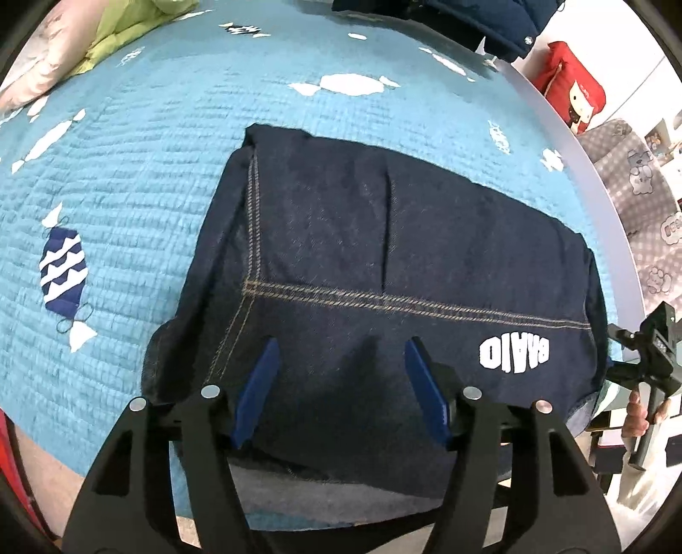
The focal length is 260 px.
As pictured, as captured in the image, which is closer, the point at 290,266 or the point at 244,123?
the point at 290,266

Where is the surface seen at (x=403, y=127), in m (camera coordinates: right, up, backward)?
(0.076, 0.188, -0.281)

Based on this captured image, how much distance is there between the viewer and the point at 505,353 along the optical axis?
0.585 ft

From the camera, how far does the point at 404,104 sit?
0.308 meters

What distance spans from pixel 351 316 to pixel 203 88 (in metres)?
0.339

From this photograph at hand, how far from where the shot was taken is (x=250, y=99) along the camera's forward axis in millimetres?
242

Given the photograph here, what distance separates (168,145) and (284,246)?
18.2 centimetres

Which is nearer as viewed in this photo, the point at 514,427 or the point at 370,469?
the point at 514,427

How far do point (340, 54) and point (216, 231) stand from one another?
1.366 feet

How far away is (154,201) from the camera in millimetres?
172

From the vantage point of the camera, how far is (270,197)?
0.176m

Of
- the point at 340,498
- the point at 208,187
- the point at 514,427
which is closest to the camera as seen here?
the point at 514,427

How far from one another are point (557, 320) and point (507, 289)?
90 millimetres

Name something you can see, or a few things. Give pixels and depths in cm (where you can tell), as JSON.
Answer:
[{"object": "red cushion", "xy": [571, 93]}, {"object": "white logo", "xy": [513, 350], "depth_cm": 18.1}, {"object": "light blue quilt", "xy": [127, 170]}]

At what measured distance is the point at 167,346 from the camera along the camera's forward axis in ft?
0.415

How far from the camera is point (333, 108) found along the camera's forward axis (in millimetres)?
264

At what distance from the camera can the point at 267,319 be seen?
0.153 metres

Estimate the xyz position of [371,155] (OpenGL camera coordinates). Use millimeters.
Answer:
(25, 107, -209)
